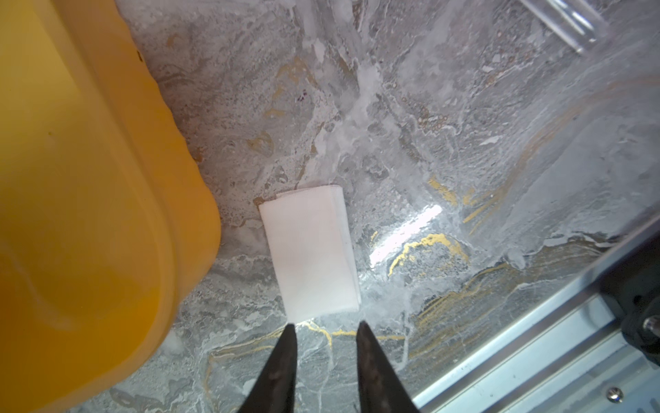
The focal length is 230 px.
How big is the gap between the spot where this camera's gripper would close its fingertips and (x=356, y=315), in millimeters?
66

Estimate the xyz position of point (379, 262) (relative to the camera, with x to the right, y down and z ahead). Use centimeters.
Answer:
(3.4, 3.6, 15.0)

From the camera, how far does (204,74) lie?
136 millimetres

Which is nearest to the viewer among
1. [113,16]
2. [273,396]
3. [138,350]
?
[273,396]

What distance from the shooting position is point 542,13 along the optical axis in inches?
5.15

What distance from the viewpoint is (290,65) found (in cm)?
13.6

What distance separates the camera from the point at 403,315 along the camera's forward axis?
0.155 meters

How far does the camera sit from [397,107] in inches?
5.44

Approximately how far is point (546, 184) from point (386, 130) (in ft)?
0.345

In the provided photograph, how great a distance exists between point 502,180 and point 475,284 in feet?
0.210

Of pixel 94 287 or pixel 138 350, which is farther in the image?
pixel 94 287

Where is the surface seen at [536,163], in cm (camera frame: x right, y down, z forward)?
(12.8, -2.2, 14.2)

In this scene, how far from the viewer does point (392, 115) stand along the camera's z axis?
0.455 feet

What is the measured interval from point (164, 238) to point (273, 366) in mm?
54

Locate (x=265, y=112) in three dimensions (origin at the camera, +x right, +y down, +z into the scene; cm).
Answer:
(-3.7, -5.1, 13.9)

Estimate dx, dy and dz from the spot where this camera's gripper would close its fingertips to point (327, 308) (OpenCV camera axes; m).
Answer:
(0.000, 0.015, 0.059)

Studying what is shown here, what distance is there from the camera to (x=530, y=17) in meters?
0.131

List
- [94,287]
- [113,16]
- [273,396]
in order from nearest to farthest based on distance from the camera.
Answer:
[273,396] → [113,16] → [94,287]

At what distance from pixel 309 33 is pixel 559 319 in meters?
0.235

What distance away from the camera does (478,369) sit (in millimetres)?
159

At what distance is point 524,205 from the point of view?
145 millimetres

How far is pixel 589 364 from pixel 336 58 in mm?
253

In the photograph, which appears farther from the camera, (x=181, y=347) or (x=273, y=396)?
(x=181, y=347)

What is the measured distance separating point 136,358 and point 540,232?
0.718 ft

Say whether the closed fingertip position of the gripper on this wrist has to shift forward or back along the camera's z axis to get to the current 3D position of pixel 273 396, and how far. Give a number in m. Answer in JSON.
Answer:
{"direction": "back", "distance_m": 0.034}

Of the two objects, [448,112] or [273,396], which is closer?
[273,396]

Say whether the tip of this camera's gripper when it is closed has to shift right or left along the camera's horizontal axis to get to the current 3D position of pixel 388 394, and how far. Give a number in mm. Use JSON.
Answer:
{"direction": "right", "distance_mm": 16}
